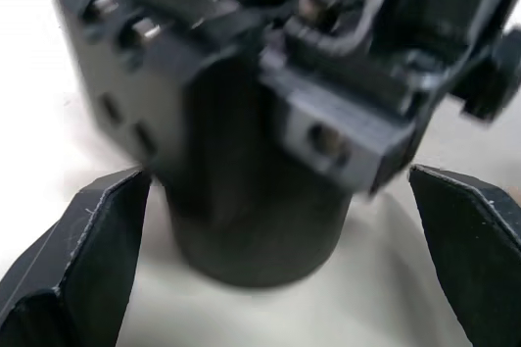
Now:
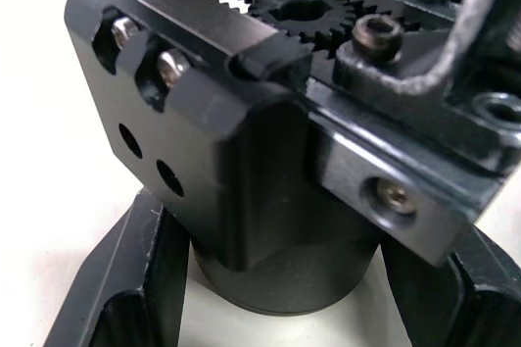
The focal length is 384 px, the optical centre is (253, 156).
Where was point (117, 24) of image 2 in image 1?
[99, 1]
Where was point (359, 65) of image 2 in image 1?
[304, 32]
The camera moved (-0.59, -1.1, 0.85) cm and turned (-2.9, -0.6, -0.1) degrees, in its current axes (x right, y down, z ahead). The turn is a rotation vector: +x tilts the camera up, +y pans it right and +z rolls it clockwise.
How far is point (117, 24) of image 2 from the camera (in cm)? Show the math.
In image 1: (99, 1)
Lens distortion: small
Without the rotation = (99, 1) rotated by (2.9, 0.6, 0.1) degrees = (101, -22)
Shift in y = -22 − 24 = -46 px
Pixels from centre = -22 − 156 = -178 px
Depth = (focal length × move down − pixels from centre × move ahead) / shift = (384 × (-1.1) − (-178) × 0.85) / (-46) = (-422.4 − (-151.3)) / (-46) = -271.1 / (-46) = 5.9 cm
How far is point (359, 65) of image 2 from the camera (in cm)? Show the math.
In image 1: (304, 32)
Lens distortion: small
Without the rotation = (304, 32) rotated by (2.9, 0.6, 0.1) degrees = (309, 10)
Shift in y = 10 − 65 = -55 px
Pixels from centre = 10 − 156 = -146 px
Depth = (focal length × move down − pixels from centre × move ahead) / shift = (384 × (-1.1) − (-146) × 0.85) / (-55) = (-422.4 − (-124.1)) / (-55) = -298.3 / (-55) = 5.4 cm
